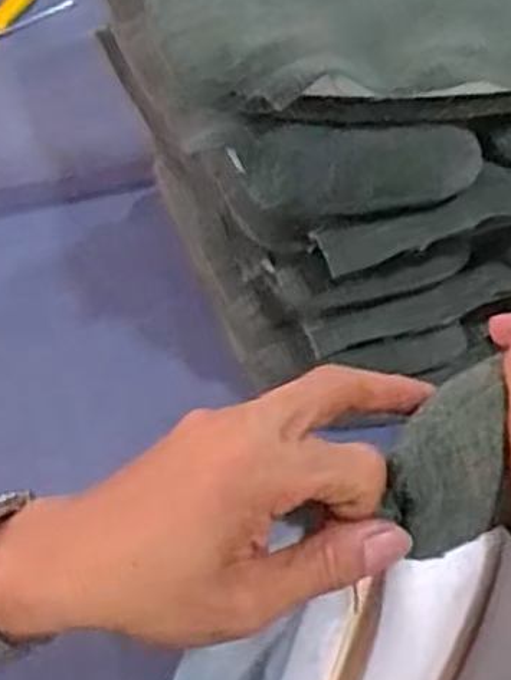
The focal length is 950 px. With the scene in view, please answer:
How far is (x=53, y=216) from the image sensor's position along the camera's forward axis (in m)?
1.114

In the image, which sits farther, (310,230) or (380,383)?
(310,230)

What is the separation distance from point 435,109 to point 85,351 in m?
0.469

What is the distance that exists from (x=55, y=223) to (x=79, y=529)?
80.3cm

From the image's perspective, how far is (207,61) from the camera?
63.1 cm

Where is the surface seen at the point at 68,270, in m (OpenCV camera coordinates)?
(-0.211, -0.079, 1.058)

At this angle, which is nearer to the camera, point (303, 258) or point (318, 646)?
point (318, 646)

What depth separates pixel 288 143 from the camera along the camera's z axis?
657 millimetres

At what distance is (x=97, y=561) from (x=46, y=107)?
0.970 meters

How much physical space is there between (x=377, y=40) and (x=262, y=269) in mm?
199

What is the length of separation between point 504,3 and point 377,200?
19.8cm

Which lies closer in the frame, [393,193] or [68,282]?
[393,193]

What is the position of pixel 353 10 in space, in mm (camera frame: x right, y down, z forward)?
(72, -243, 683)

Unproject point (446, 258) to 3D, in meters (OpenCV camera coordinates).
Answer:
(0.153, -0.067, 0.765)

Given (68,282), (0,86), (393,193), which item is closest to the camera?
(393,193)

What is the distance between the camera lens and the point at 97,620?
1.115 ft

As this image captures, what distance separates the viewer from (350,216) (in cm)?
69.2

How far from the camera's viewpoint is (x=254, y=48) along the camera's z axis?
2.060 feet

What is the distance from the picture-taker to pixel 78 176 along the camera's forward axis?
1148mm

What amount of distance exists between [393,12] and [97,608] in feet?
1.707

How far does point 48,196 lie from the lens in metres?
1.129

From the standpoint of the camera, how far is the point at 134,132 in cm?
120.2

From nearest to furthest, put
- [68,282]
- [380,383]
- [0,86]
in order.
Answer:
[380,383], [68,282], [0,86]
